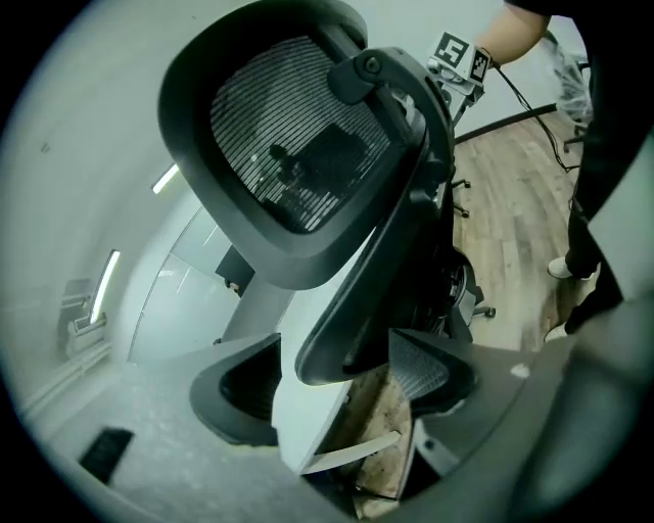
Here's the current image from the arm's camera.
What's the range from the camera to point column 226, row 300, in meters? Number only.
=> 2.411
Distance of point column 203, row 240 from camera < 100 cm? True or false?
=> False.
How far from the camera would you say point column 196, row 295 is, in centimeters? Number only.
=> 212.8
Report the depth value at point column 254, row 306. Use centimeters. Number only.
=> 76.7
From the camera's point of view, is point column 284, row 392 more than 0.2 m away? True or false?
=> True.
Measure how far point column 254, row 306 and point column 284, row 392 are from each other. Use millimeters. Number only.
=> 452
